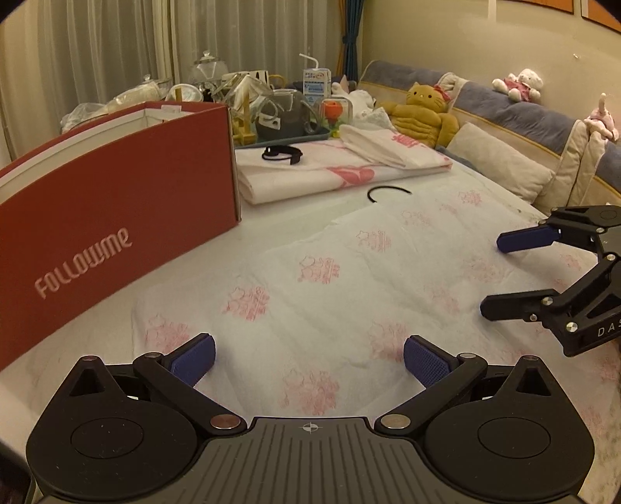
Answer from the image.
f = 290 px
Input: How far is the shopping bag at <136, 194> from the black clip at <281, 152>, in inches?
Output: 8.6 inches
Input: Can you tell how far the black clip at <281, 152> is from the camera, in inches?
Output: 13.4 inches
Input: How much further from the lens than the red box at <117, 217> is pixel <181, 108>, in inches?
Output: 2.8 inches
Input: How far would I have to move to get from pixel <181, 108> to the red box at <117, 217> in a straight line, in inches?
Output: 5.6 inches
